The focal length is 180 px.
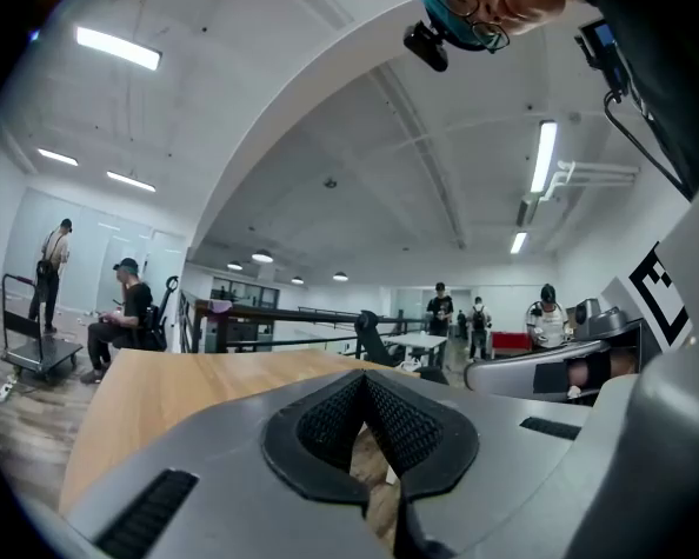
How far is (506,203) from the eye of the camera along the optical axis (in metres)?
2.708

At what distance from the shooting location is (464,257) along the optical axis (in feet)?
16.456

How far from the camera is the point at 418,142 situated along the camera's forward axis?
203.2cm

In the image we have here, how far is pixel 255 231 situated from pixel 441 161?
17.112 ft

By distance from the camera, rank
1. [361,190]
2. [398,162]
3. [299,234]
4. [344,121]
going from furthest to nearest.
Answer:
[299,234]
[361,190]
[398,162]
[344,121]

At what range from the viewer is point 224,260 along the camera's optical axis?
5694 millimetres

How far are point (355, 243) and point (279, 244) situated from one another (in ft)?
8.789

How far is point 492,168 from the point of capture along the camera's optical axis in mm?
2112

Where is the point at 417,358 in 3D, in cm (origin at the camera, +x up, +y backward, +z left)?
(-78.6, -159.8, -66.7)

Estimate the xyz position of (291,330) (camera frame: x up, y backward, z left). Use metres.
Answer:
(-2.200, -7.419, 2.555)

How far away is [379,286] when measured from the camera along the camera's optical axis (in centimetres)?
604.8

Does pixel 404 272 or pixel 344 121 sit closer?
pixel 344 121

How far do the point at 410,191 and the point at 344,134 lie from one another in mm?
1676

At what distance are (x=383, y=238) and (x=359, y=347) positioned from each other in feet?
13.401

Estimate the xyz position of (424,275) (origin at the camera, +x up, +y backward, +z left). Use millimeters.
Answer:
(124, -5564, -2464)

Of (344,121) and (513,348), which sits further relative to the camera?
(513,348)

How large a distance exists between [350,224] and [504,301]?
5040mm

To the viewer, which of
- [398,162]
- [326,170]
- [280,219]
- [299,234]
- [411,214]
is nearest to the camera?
[398,162]

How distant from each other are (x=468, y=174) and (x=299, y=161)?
2.951 m

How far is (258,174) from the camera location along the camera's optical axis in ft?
9.988

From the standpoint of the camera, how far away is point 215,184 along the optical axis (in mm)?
1580

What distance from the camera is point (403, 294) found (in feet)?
19.747

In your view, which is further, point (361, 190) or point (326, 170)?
point (361, 190)
